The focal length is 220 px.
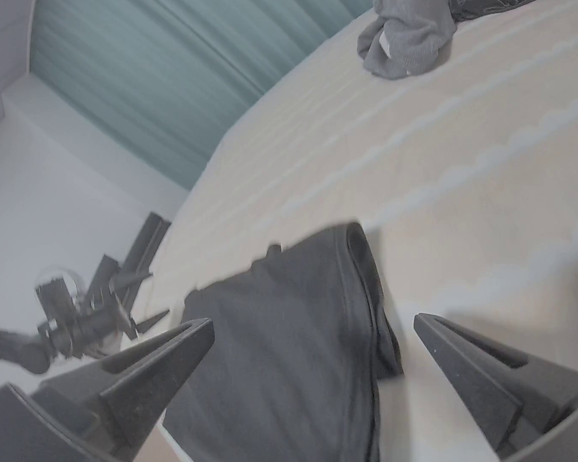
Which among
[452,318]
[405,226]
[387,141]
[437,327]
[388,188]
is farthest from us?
[387,141]

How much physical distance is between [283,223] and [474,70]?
0.893 feet

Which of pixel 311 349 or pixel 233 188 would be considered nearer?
pixel 311 349

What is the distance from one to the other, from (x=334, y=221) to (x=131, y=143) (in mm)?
2695

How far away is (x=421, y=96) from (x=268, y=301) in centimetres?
25.7

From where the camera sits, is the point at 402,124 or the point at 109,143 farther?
the point at 109,143

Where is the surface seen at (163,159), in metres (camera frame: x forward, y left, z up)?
(2.149, 1.372, 0.745)

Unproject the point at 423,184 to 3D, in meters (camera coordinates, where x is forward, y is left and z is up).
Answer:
(0.143, -0.100, 0.033)

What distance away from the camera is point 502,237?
8.8 centimetres

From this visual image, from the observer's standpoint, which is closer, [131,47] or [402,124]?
[402,124]

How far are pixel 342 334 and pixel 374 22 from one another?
46.5 centimetres

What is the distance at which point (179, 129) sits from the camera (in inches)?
70.82

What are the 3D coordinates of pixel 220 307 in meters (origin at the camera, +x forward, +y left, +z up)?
(0.247, 0.079, -0.088)

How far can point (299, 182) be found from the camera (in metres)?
0.284

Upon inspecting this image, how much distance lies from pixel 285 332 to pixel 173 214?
2582mm

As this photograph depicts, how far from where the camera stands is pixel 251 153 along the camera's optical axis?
1.861ft

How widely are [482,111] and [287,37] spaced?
143.7 centimetres

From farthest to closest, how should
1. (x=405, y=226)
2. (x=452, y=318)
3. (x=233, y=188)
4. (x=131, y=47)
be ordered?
(x=131, y=47) → (x=233, y=188) → (x=405, y=226) → (x=452, y=318)

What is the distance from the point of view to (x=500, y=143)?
0.104 m

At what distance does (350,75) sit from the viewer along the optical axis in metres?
0.354

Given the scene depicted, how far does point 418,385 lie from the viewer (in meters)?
0.091

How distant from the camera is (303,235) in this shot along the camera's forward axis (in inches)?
8.84

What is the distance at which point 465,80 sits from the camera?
5.67 inches
